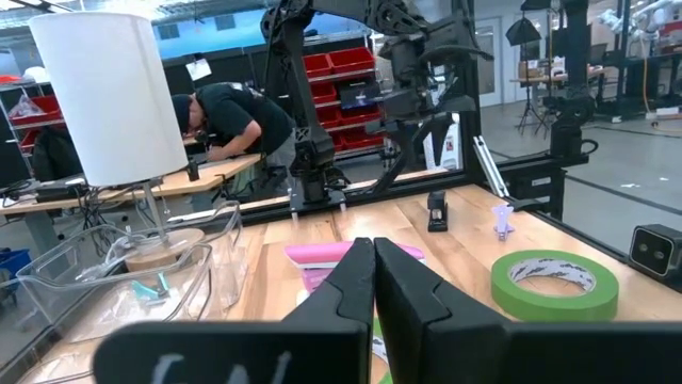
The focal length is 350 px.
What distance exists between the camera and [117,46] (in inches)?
20.46

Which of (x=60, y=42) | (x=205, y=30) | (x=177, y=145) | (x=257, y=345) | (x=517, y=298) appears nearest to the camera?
(x=257, y=345)

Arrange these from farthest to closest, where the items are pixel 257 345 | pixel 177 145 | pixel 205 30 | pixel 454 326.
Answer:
pixel 205 30 → pixel 177 145 → pixel 454 326 → pixel 257 345

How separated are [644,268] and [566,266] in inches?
3.26

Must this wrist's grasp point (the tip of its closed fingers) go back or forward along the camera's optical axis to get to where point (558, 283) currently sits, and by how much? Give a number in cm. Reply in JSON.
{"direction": "forward", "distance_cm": 28.8}

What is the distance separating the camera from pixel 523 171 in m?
0.803

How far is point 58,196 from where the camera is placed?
2238mm

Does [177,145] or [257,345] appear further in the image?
[177,145]

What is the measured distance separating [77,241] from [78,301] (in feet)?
0.332

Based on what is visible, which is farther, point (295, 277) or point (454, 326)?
point (295, 277)

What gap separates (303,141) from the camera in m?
0.717

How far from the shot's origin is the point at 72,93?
1.700 ft

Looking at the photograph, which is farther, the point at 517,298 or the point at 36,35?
the point at 36,35

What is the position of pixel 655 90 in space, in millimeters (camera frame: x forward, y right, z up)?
(3900, 3562, 1203)

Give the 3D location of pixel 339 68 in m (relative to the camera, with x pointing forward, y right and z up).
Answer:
(4.042, -0.054, 1.486)

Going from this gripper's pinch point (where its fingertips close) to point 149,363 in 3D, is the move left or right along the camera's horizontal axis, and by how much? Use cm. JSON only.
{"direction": "left", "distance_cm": 3.0}

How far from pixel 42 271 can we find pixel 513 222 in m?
0.710

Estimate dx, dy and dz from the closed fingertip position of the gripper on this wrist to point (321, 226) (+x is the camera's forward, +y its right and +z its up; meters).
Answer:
(0.604, -0.057, -0.045)

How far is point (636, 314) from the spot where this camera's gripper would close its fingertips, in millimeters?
373

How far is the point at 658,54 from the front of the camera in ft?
12.505

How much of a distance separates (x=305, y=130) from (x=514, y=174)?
0.493 meters

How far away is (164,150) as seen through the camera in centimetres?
59.1

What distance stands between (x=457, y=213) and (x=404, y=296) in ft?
2.052

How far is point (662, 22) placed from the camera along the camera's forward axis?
372.9 centimetres

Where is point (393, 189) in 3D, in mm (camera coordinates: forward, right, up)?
(817, 117, 15)

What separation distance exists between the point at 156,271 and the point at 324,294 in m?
0.550

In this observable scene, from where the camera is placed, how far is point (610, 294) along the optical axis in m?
0.335
